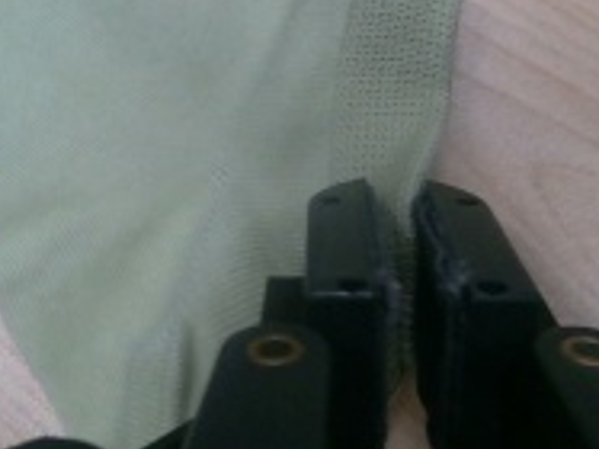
In the real scene, the spot at [565, 36] and the spot at [478, 78] are separated by 0.02 m, point to point.
The spot at [94, 242] appears at a camera distance of 0.10 m.
The distance of the spot at [8, 1] from the spot at [94, 242] is about 0.06 m.
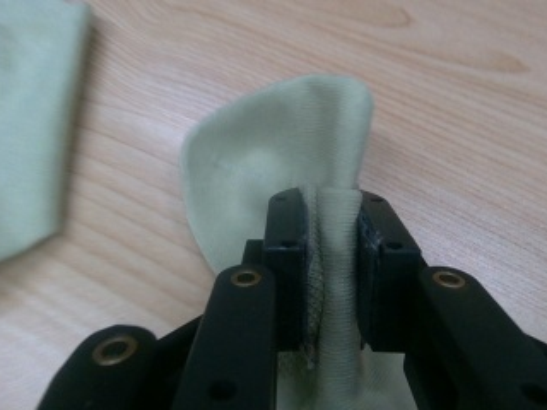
In the real scene, the spot at [43, 199] and the spot at [125, 269] are separated by 0.03 m, point to point.
The spot at [156, 82] appears at a camera distance of 0.14 m.
The distance of the spot at [482, 82] from the spot at [341, 364] is about 0.13 m.
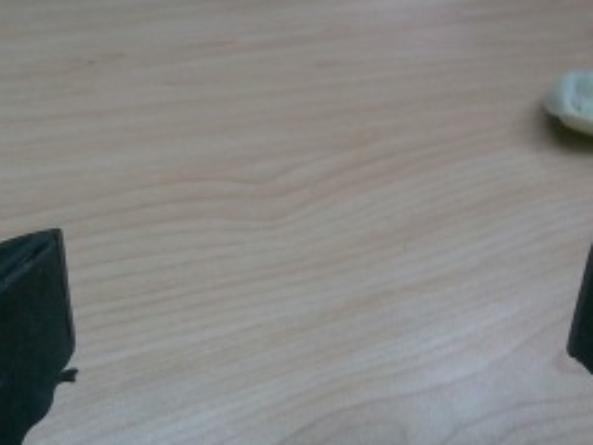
In the real scene, the spot at [589, 329] and the spot at [130, 6] are separated by 0.42 m, point to point.
The spot at [460, 334] appears at a camera distance of 0.17 m.
The distance of the spot at [460, 334] from the spot at [577, 429] is about 0.04 m.
